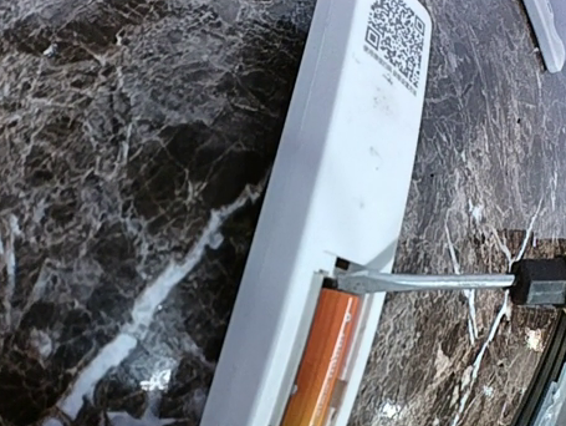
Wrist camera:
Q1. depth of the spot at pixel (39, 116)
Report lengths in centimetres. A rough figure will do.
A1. The depth is 8 centimetres.

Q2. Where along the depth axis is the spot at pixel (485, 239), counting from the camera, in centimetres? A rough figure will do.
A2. Approximately 22 centimetres.

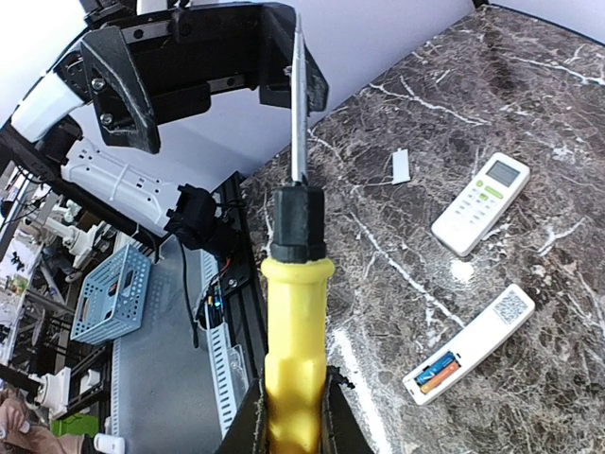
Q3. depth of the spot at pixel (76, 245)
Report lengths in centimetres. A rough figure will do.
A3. The depth is 113 centimetres.

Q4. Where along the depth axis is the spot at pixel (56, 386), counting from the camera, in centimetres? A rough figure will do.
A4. Approximately 71 centimetres.

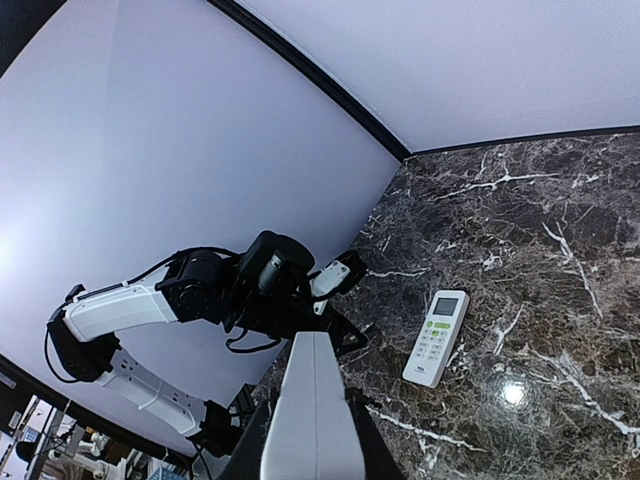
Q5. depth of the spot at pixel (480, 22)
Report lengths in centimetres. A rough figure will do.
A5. The depth is 39 centimetres.

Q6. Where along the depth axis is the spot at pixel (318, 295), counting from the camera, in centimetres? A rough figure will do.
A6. Approximately 45 centimetres.

